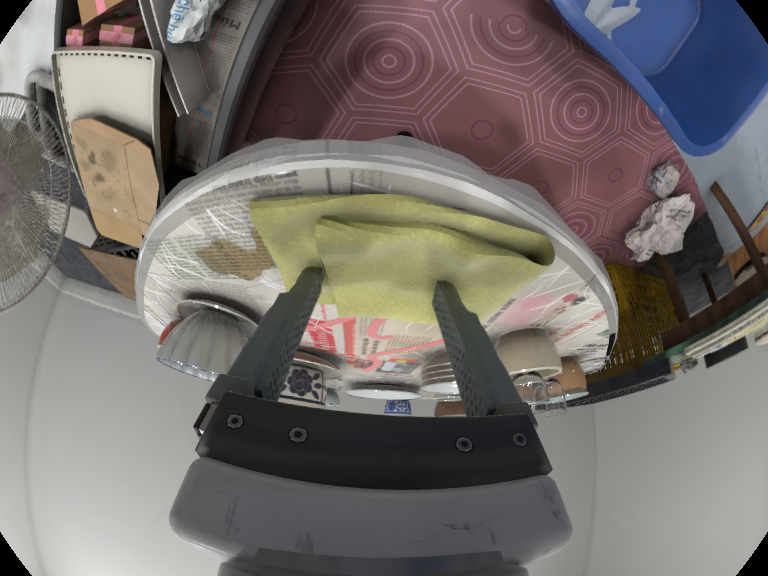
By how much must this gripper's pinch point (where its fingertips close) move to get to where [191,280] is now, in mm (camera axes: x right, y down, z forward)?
(-157, -5, 21)

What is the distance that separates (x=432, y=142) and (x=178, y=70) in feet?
1.181

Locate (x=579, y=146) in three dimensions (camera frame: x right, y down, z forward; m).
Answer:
(0.331, -0.240, 0.338)

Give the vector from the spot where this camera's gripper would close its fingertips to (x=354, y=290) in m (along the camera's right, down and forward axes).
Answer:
(-0.016, 0.003, 0.008)

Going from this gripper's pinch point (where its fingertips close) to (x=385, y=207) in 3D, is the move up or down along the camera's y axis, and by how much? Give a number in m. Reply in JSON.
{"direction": "up", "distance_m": 0.032}

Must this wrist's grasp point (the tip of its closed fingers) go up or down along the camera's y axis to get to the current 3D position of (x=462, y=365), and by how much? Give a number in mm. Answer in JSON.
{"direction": "down", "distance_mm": 33}

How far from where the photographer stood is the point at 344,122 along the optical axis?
35.9cm

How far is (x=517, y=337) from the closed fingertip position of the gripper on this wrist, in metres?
0.156

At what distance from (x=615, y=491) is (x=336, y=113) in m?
2.495

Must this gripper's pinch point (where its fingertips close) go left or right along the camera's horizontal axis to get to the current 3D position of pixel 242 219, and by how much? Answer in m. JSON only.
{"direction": "left", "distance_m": 0.071}

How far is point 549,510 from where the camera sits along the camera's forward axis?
1.40 inches

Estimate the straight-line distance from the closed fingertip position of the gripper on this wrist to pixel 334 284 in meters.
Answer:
0.028

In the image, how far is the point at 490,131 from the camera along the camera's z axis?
352 millimetres

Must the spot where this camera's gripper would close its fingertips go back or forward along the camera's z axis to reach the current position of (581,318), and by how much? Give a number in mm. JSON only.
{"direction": "forward", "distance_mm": 51}

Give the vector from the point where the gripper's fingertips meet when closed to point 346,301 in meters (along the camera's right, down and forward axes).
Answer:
(-0.022, 0.010, 0.014)

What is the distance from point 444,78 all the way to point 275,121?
0.260m

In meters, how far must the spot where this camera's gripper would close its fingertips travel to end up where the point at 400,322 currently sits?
0.078

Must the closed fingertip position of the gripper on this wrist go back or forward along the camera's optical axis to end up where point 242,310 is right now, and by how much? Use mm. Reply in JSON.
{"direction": "forward", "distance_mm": 69}

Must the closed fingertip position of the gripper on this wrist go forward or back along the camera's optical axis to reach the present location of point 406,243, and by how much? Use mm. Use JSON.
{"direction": "back", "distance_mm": 41}

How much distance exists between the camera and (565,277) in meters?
0.159
